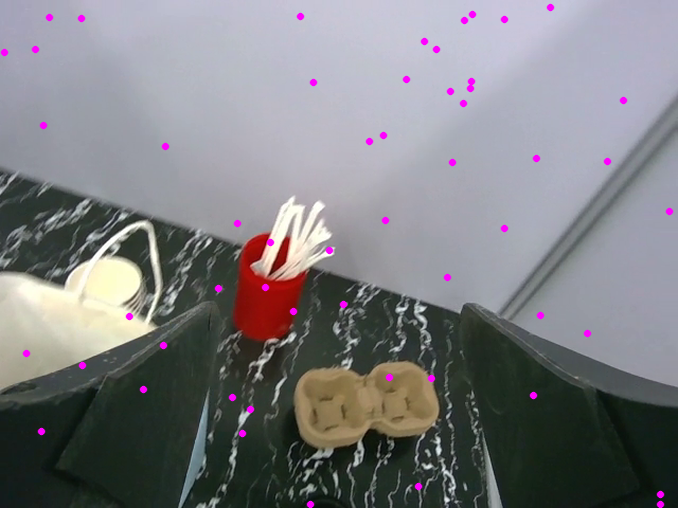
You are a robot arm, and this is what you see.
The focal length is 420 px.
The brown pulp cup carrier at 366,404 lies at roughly 23.6 inches from the camera.
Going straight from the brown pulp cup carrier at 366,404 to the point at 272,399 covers 5.9 inches.
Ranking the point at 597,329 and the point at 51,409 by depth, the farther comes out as the point at 597,329.
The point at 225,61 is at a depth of 24.4 inches.
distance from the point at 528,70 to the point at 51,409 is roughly 25.4 inches
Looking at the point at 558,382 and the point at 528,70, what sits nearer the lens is the point at 558,382.
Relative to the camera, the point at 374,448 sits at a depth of 24.7 inches.
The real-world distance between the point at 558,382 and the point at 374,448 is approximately 23.8 inches.
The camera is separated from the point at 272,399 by 25.2 inches.
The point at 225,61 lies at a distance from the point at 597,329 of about 26.5 inches.
